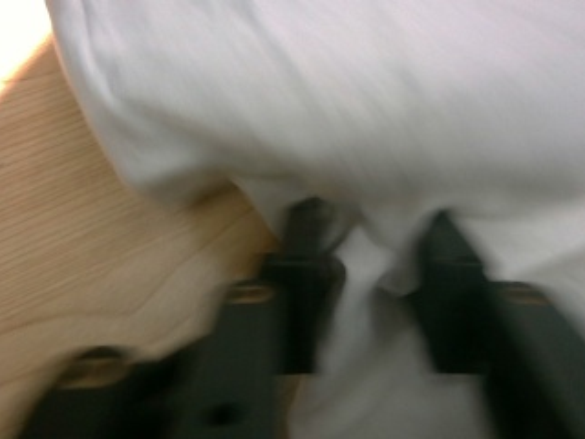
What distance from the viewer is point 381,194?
108 mm

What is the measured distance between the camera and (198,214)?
122 millimetres

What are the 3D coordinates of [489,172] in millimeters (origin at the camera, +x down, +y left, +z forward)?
(-13, -56, 109)

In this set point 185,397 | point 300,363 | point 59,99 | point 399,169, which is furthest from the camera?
point 59,99

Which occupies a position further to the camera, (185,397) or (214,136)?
(214,136)

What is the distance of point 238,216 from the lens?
0.381 ft

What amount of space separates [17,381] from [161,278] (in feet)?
0.147

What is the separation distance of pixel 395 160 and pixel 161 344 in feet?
0.267

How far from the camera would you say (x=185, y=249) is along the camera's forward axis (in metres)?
0.122

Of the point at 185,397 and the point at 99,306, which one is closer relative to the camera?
the point at 185,397

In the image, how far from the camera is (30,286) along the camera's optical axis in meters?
0.124

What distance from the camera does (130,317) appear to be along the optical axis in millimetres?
116

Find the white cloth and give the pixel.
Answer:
(441, 110)

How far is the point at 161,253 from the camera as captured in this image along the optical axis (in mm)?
123

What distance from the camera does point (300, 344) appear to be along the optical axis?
78 mm

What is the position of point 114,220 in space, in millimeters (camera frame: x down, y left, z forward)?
(0, 56, 130)

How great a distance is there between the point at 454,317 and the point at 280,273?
0.035 metres

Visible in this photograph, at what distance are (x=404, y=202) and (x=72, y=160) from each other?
0.113m
